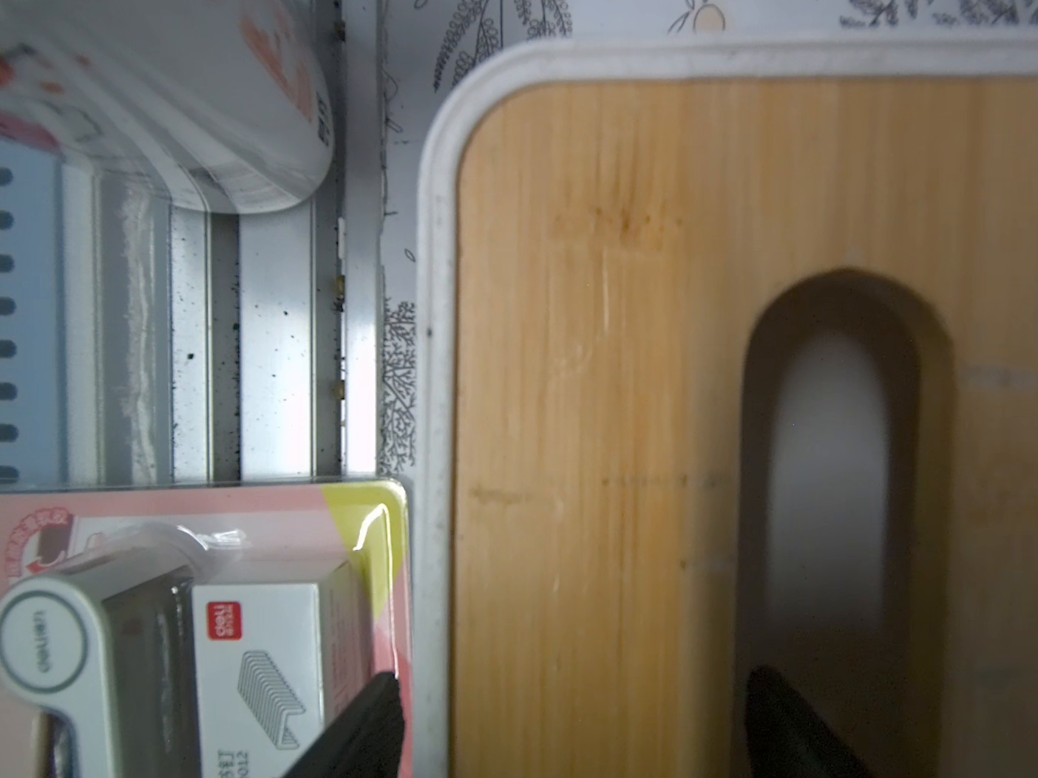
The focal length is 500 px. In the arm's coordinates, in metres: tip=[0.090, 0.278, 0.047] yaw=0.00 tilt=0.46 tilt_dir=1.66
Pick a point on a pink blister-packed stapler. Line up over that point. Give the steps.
Pink blister-packed stapler: at (158, 660)
Spot straight below the gripper: (571, 699)
Gap right in the image ≈ -0.097 m
Gap up in the image ≈ -0.003 m
Image right, in the arm's axes = (cos(yaw), sin(yaw)) = (cos(0.00), sin(0.00)) = (1.000, 0.000)
Image up, in the arm's axes = (-sin(yaw), cos(yaw)) = (0.000, 1.000)
Move = gap right * image right + gap up * image up = -0.097 * (1.000, 0.000) + (-0.003) * (0.000, 1.000) = (-0.097, -0.003) m
Target = tip + move = (0.090, 0.278) + (-0.097, -0.003) = (-0.007, 0.275) m
Length of the move = sqrt((-0.097)^2 + (-0.003)^2) = 0.097 m
Already lined up (within 0.02 m)? 0.097 >= 0.02, so no
